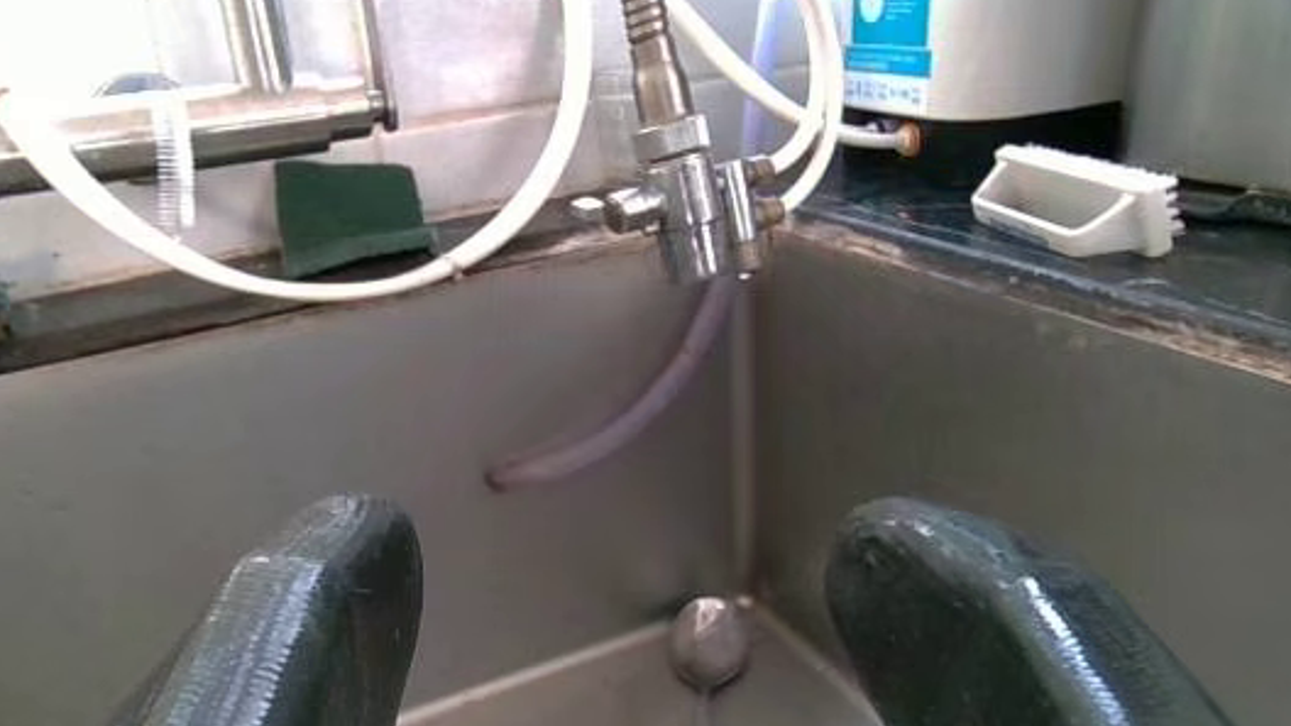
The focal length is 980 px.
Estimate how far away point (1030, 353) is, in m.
0.321
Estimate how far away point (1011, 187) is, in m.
0.365
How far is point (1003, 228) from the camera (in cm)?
35.4
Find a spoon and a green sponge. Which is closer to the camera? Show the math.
Spoon: at (712, 629), depth: about 49.7 cm
Green sponge: at (343, 216), depth: about 42.5 cm
Comparison: 42.5 < 49.7
Closer to the camera: green sponge
